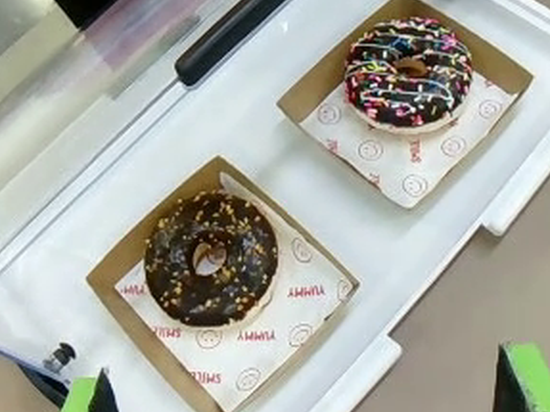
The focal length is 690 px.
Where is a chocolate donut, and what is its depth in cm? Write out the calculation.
Location: (217, 221)
Edge pixels: (210, 192), (210, 326)
Apparent span = 326 − 192 = 134 px
Physical span ≈ 9.3 cm
Distance = focal length × physical span ÷ apparent span = 690 × 9.3 ÷ 134 = 47.9 cm
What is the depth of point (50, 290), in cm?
48.5
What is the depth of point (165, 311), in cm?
45.0
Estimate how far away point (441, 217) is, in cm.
46.6
